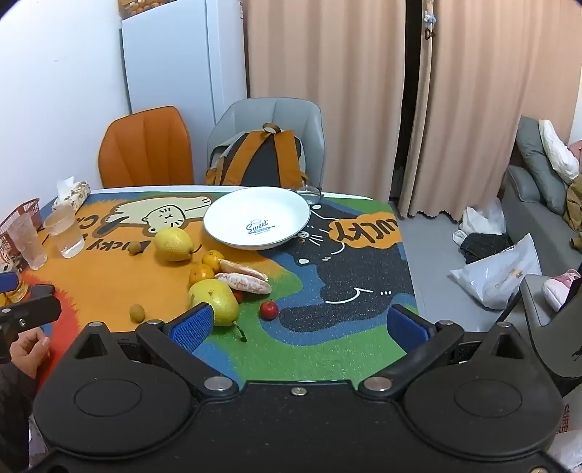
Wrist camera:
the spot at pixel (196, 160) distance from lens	123.7 centimetres.
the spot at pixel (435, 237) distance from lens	172.5 centimetres.
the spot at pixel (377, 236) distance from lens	52.5 centimetres.
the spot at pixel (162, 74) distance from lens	100.9 centimetres.
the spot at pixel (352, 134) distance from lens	158.1 centimetres.
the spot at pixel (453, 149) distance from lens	150.0 centimetres.
